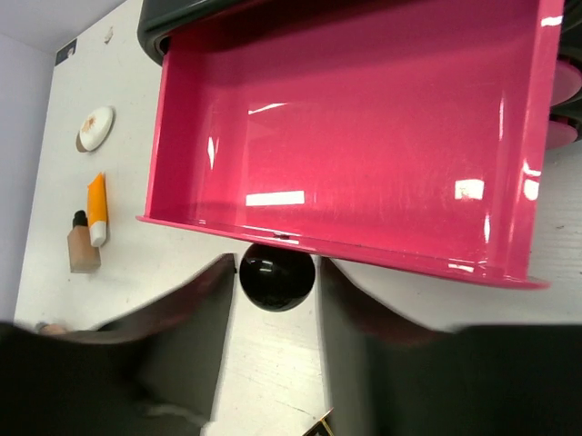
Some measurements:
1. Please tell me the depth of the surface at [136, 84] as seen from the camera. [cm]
It's 55.0 centimetres away.
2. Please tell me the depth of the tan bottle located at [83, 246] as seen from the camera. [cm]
It's 53.7 centimetres away.
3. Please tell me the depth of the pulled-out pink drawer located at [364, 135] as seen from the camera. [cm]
It's 14.9 centimetres away.
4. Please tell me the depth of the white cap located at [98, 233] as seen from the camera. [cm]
It's 52.8 centimetres away.
